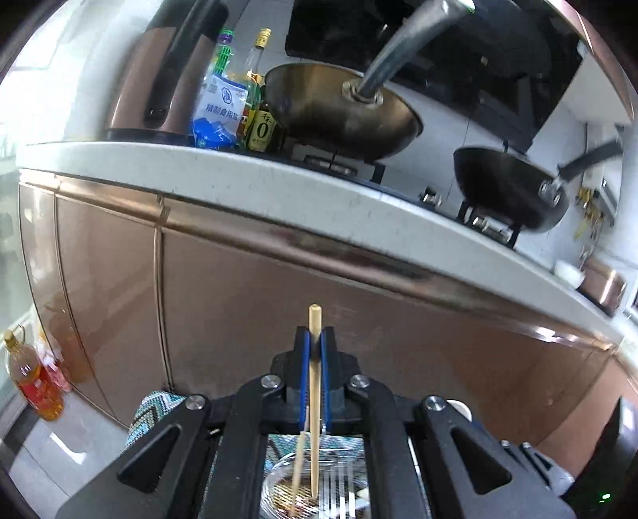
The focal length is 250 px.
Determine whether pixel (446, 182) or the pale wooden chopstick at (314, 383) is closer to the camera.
pale wooden chopstick at (314, 383)
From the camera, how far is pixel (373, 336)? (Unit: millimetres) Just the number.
241
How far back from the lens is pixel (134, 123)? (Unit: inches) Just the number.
8.2
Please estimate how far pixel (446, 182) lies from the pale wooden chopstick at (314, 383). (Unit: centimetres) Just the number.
80.4
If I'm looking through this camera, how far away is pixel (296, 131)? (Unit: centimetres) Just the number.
40.5
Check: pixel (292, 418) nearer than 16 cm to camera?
Yes.
